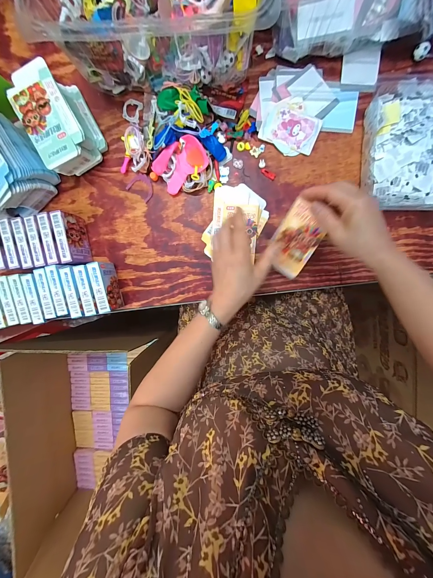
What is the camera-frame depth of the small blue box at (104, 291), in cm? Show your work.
Edge pixels: (96, 261), (110, 312)
Actual size across the view ≈ 10.1 cm
Size in the image = √((110 - 96)² + (312 - 261)²) = 53 px
Focal length ≈ 230 px
Distance from the camera = focal length × actual size / size in the image = 230 × 10.1 / 53 = 43.8 cm
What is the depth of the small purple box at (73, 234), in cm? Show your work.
Edge pixels: (62, 211), (73, 264)
Actual size across the view ≈ 10.4 cm
Size in the image = √((73 - 62)² + (264 - 211)²) = 54 px
Distance from the camera = focal length × actual size / size in the image = 230 × 10.4 / 54 = 44.3 cm
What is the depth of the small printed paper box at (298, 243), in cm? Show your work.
Edge pixels: (312, 212), (275, 270)
Actual size across the view ≈ 11.5 cm
Size in the image = √((312 - 275)² + (270 - 212)²) = 69 px
Distance from the camera = focal length × actual size / size in the image = 230 × 11.5 / 69 = 38.3 cm
